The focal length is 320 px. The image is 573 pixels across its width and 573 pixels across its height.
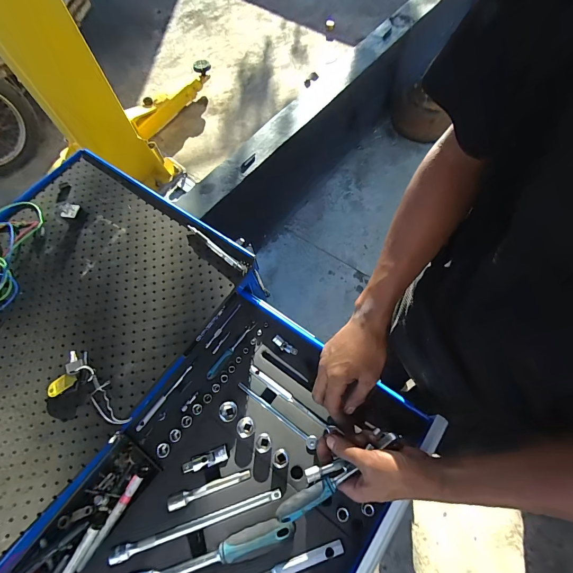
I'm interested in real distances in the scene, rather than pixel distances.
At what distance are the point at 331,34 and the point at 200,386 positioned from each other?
2.243 m

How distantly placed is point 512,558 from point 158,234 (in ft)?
5.292

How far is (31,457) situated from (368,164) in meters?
1.811

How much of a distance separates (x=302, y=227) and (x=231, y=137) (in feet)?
3.342

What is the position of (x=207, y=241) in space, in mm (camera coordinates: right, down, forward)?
(-135, -78, 550)

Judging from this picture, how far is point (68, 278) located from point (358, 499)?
57.3 cm

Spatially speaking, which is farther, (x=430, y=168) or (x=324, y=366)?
(x=324, y=366)

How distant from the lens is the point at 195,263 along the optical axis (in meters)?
0.553

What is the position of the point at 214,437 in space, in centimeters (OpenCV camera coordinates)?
(-11.4, 23.9, 50.9)

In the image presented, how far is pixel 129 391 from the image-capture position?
1.546ft

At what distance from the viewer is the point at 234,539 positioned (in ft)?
1.476

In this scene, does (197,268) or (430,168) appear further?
(197,268)

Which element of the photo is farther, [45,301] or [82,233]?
[82,233]

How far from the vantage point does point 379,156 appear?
1.819 m

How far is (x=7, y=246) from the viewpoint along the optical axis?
59.3cm

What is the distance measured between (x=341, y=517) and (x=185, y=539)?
0.226 metres

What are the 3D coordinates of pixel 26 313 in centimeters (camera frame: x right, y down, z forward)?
(-43.1, 4.5, 53.3)

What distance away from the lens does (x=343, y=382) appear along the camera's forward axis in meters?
0.544

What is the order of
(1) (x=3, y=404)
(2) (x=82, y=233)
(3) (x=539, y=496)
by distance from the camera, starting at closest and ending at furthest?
(3) (x=539, y=496), (1) (x=3, y=404), (2) (x=82, y=233)

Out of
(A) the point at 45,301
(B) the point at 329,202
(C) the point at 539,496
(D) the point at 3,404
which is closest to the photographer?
(C) the point at 539,496

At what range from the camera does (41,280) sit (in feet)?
1.840

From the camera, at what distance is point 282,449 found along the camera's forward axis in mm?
492

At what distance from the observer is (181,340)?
50.0 cm
